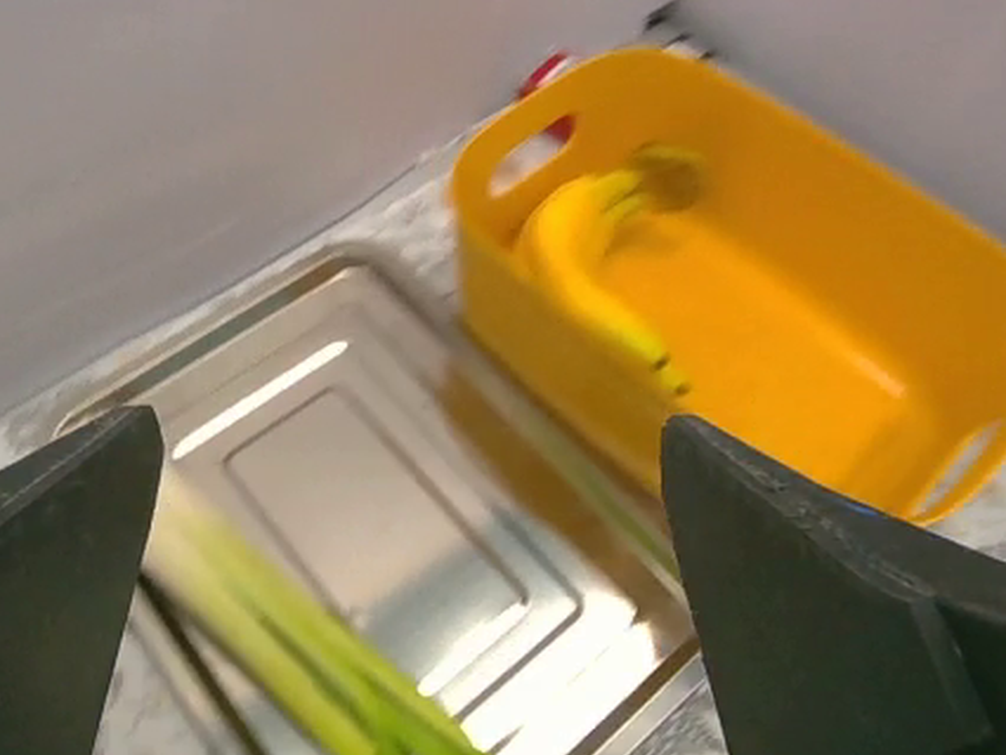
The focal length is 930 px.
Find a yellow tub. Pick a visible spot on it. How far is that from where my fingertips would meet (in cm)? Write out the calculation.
Where the fingertips would meet: at (407, 434), depth ≈ 14.9 cm
Yellow tub: at (841, 319), depth ≈ 59.2 cm
Forward = object depth - fingertip depth = 59.2 - 14.9 = 44.3 cm
Right of the fingertips ≈ 27.5 cm
Down from the fingertips ≈ -2.0 cm
Total distance = √(forward² + right² + down²) = √(44.3² + 27.5² + (-2.0)²) = 52.2 cm
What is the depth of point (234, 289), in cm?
61.8
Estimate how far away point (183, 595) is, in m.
0.465
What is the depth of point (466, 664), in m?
0.480
